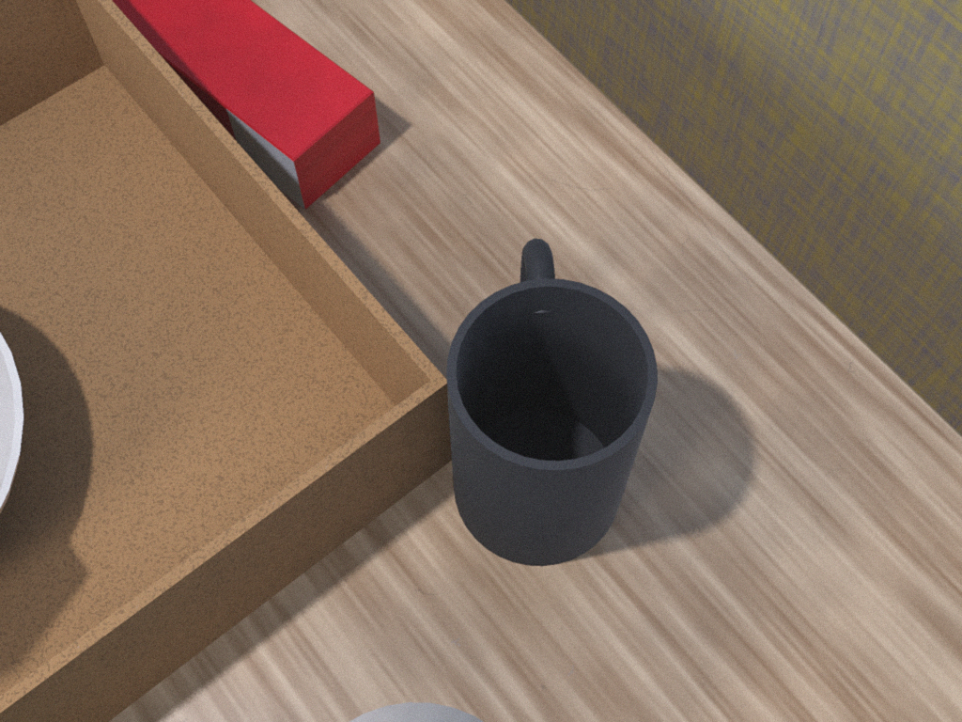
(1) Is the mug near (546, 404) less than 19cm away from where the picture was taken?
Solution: no
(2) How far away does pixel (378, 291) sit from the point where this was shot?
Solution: It's roughly 50.5cm from the lens.
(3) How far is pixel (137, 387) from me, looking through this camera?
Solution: Depth: 48.3cm.
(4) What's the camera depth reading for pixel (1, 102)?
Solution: That's 52.9cm.
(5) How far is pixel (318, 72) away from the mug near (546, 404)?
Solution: 17.4cm or so.
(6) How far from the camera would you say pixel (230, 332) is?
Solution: Depth: 49.4cm.
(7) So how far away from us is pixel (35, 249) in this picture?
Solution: Pixel (35, 249) sits about 51.1cm away.
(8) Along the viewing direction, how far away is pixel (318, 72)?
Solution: I'd say 50.8cm.
